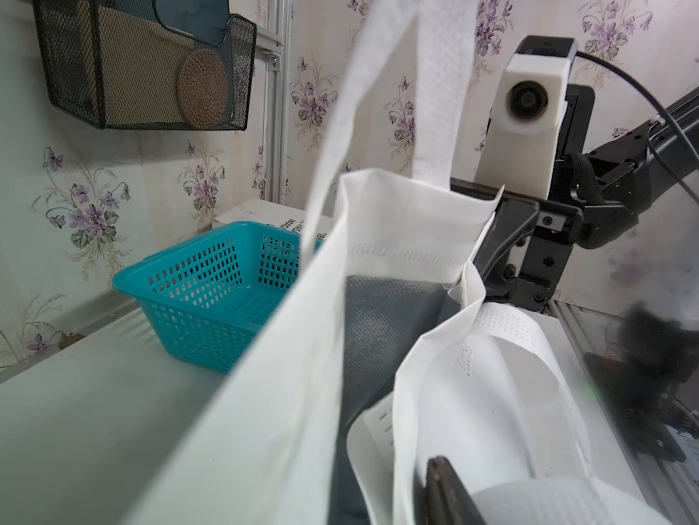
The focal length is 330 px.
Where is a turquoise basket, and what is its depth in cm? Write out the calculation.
Location: (208, 287)
Edge pixels: (157, 335), (283, 230)
Apparent span = √((283 − 157)² + (335 − 230)²) = 164 px
Real span ≈ 24.7 cm
Distance = focal length × real span ÷ apparent span = 330 × 24.7 ÷ 164 = 49.7 cm
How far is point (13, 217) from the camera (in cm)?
36.2
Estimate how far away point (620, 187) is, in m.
0.280
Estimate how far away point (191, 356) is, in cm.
39.8
